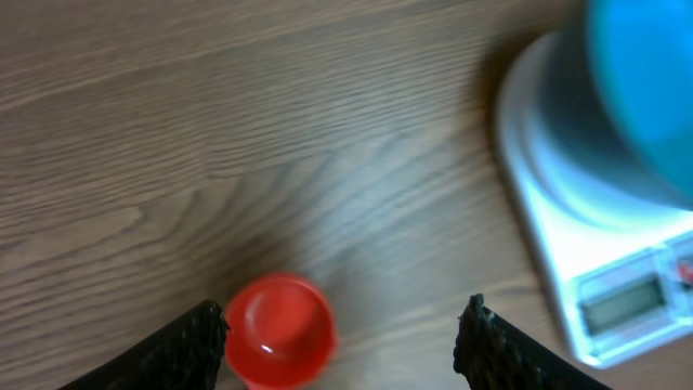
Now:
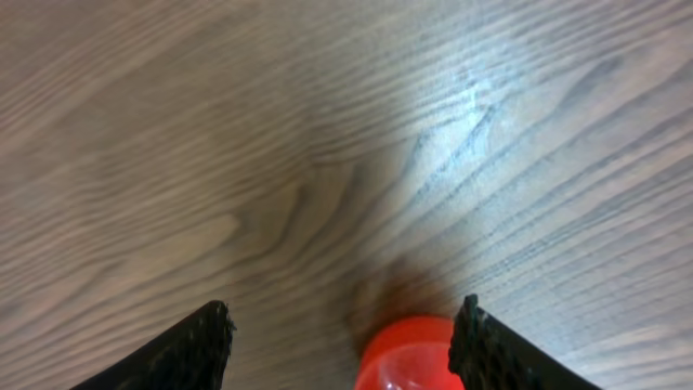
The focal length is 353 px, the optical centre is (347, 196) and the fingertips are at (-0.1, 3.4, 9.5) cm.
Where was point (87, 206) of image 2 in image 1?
[2, 190]
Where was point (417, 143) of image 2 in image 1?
[284, 169]
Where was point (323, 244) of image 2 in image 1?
[208, 235]
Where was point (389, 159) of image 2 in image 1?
[263, 178]
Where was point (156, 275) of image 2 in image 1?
[54, 255]
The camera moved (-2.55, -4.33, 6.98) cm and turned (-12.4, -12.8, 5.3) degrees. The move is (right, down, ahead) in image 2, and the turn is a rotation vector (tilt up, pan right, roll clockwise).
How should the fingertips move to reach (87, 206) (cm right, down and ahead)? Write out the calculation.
Match in image 1: (2, 190)
Lens distortion: small
Without the rotation = (2, 190) rotated by (12.4, 12.8, -5.3) degrees = (124, 144)
Shift in y = 144 − 206 = -62 px
Pixels from centre = 144 − 196 = -52 px
Depth = (focal length × move down − pixels from centre × move ahead) ÷ shift = (353 × (-4.33) − (-52) × 6.98) ÷ (-62) = (-1528.49 − (-362.96)) ÷ (-62) = -1165.53 ÷ (-62) = 18.8 cm
Right of the camera ≈ -14.0 cm
Down from the camera ≈ 0.5 cm
Offset = (right, down, depth) − fingertips = (-14.0, 0.5, 18.8) − (-0.1, 3.4, 9.5) = (-13.9, -2.9, 9.3) cm
Between the fingers? no
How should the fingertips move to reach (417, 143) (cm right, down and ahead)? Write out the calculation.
Match in image 1: (284, 169)
Lens distortion: small
Without the rotation = (284, 169) rotated by (12.4, 12.8, -5.3) degrees = (357, 93)
Shift in x = 357 − 417 = -60 px
Pixels from centre = 357 − 347 = 10 px
Depth = (focal length × move right − pixels from centre × move ahead) ÷ shift = (353 × (-2.55) − 10 × 6.98) ÷ (-60) = (-900.15 − 69.8) ÷ (-60) = -969.95 ÷ (-60) = 16.2 cm
Right of the camera = (x − centre x) × depth ÷ focal length = (417 − 347) × 16.2 ÷ 353 = 3.2 cm
Down from the camera = (y − centre y) × depth ÷ focal length = (143 − 196) × 16.2 ÷ 353 = -2.4 cm
Offset = (right, down, depth) − fingertips = (3.2, -2.4, 16.2) − (-0.1, 3.4, 9.5) = (3.3, -5.8, 6.7) cm
Between the fingers? no
